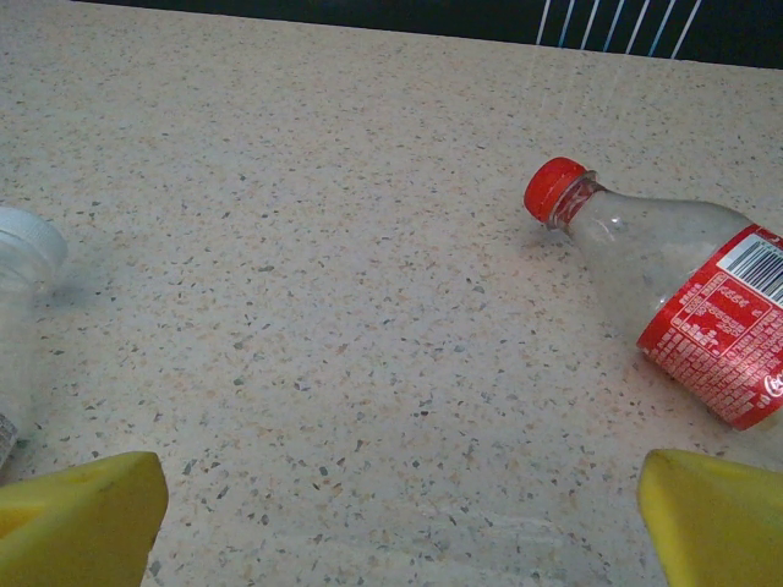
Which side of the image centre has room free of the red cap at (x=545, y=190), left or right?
left
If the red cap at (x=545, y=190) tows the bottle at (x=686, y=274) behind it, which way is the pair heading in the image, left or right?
left
